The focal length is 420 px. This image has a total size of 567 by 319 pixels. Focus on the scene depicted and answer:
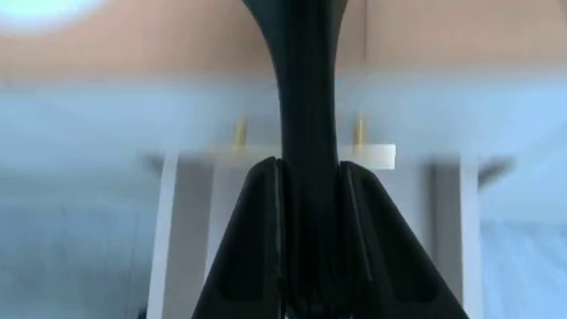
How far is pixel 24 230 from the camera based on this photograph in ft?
3.587

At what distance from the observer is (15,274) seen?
1077 mm

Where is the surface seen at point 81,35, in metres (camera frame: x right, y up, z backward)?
(-0.116, 0.071, -0.242)

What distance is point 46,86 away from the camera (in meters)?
0.243

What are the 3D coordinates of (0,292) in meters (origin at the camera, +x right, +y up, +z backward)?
(-0.748, -0.353, -1.073)

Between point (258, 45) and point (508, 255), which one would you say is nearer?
point (258, 45)

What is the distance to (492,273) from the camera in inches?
35.32

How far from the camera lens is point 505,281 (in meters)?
0.891

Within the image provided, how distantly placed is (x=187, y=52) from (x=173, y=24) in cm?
2.0

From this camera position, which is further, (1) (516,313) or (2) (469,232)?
(1) (516,313)

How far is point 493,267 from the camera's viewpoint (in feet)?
2.944

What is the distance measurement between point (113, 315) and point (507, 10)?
1080 mm

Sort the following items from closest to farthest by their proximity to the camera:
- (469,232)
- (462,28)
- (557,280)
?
1. (462,28)
2. (469,232)
3. (557,280)

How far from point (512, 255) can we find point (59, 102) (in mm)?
928

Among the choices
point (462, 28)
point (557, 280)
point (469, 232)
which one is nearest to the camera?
point (462, 28)

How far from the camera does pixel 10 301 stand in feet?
3.493

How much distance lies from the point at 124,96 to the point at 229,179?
364 mm

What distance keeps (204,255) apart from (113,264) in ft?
1.885

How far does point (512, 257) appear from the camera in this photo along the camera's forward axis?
894mm

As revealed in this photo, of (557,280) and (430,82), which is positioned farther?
(557,280)

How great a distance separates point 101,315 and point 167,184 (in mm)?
723

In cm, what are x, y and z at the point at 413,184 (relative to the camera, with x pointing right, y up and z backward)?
(18.2, -3.5, -58.9)

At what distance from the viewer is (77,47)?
0.241 m
